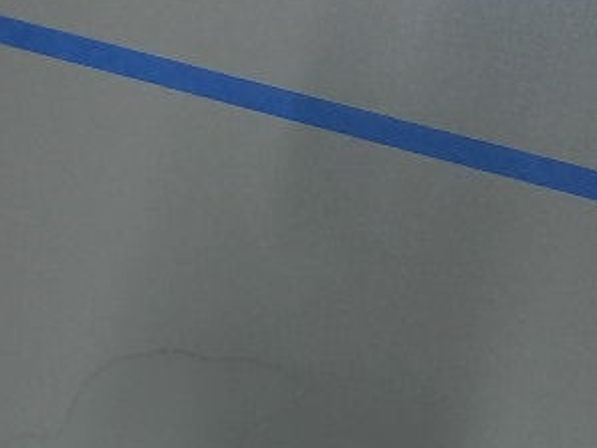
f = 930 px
Point <543, 29> is at a depth of 31.9 cm.
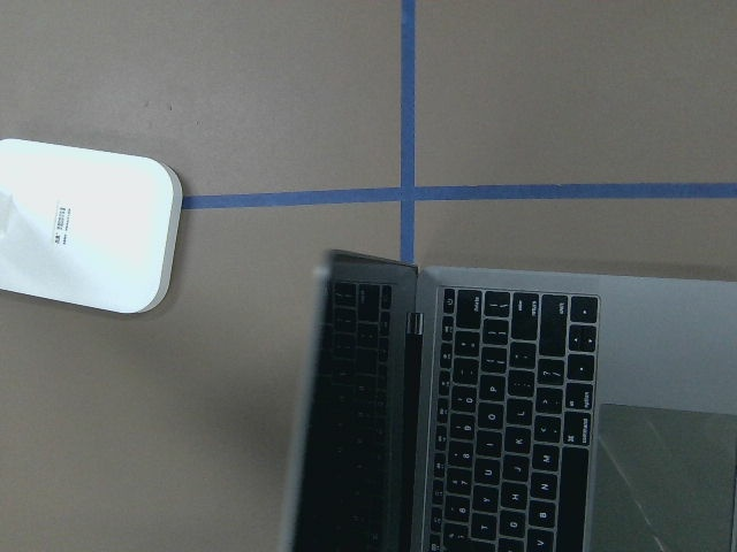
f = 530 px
Point <184, 234> is at a depth of 41.1 cm.
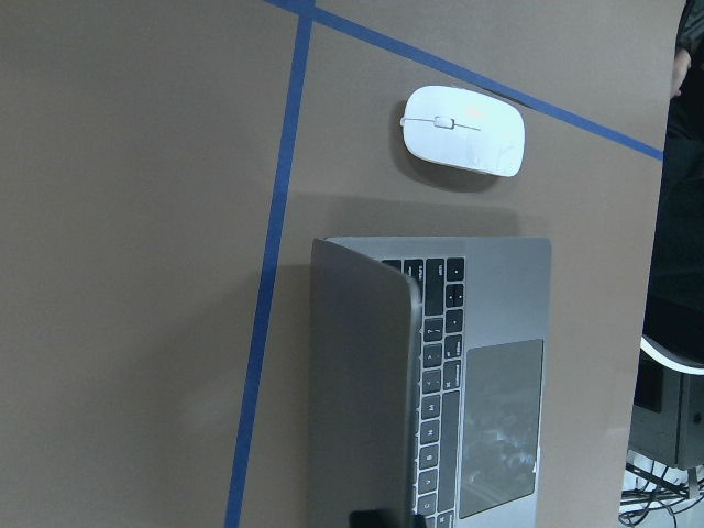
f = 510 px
Point <101, 331> is at a depth of 29.6 cm.
